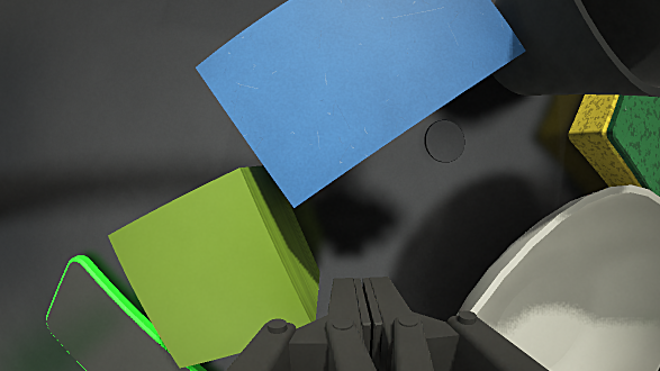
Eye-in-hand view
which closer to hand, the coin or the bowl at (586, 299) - the coin
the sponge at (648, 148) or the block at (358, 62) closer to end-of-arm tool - the block
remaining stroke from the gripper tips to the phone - 0.029 m
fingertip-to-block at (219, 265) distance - 0.049 m
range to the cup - 0.061 m
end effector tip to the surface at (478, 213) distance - 0.075 m
